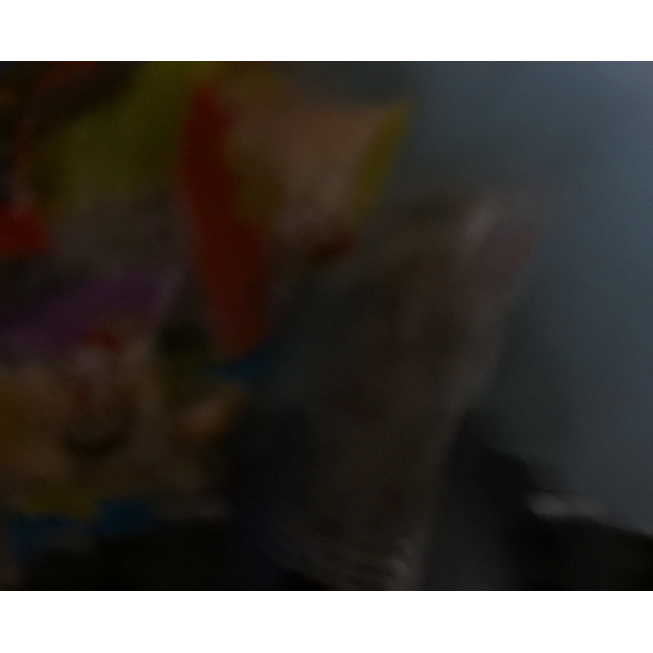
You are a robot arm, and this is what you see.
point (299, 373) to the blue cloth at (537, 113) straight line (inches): 5.3
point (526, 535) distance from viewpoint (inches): 3.1
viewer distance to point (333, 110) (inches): 4.7
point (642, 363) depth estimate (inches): 4.8
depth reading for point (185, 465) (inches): 4.0
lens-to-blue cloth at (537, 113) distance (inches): 6.1
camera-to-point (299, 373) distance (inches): 4.9
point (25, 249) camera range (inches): 4.0
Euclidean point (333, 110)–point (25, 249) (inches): 3.6
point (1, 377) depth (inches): 3.7
